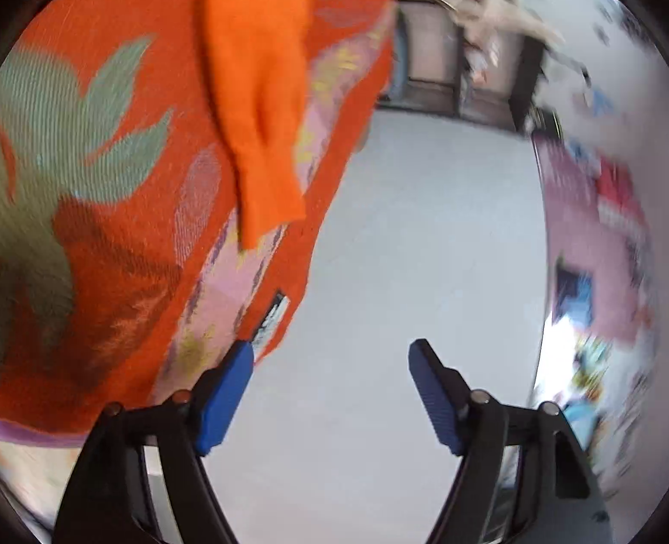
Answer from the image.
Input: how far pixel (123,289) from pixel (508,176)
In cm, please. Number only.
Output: 115.6
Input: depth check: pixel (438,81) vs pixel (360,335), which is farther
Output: pixel (438,81)
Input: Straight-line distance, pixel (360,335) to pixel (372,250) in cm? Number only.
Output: 28.0
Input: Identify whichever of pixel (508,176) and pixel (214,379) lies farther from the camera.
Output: pixel (508,176)
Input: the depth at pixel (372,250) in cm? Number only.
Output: 85.8
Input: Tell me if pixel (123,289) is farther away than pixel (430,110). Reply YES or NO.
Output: NO
